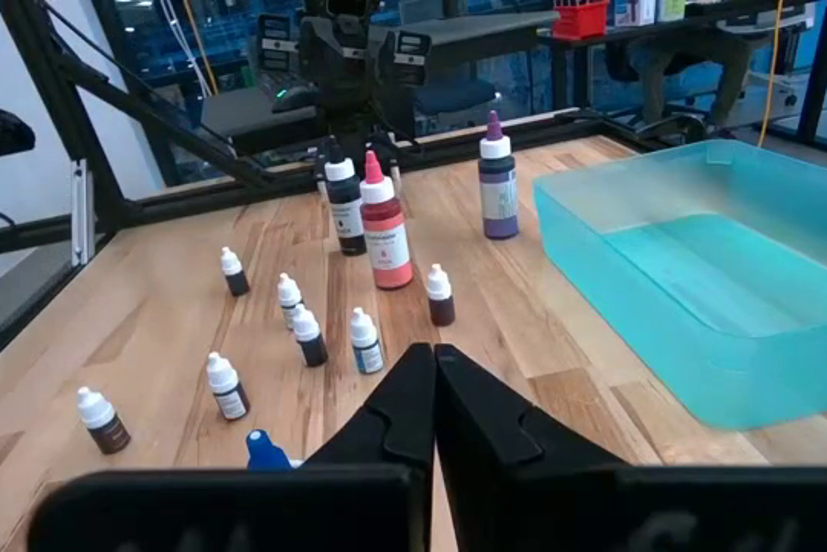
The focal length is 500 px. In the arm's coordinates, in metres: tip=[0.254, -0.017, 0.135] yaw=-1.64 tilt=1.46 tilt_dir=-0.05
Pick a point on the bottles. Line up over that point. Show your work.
Bottles: at (441, 301)
Where the gripper would land: below the picture
Gap right in the picture ≈ 0.008 m
Gap up in the picture ≈ 0.236 m
Picture right, in the arm's axes = (cos(yaw), sin(yaw)) = (cos(-1.64), sin(-1.64)) = (-0.069, -0.998)
Picture up, in the arm's axes = (-sin(yaw), cos(yaw)) = (0.998, -0.069)
Move = gap right · picture right + gap up · picture up = 0.008 · (-0.069, -0.998) + 0.236 · (0.998, -0.069) = (0.235, -0.024) m
Target = tip + move = (0.254, -0.017) + (0.235, -0.024) = (0.489, -0.041) m
Distance to move = √(0.235² + (-0.024)²) = 0.236 m
Already lined up (within 0.02 m)? 0.236 ≥ 0.02, so no
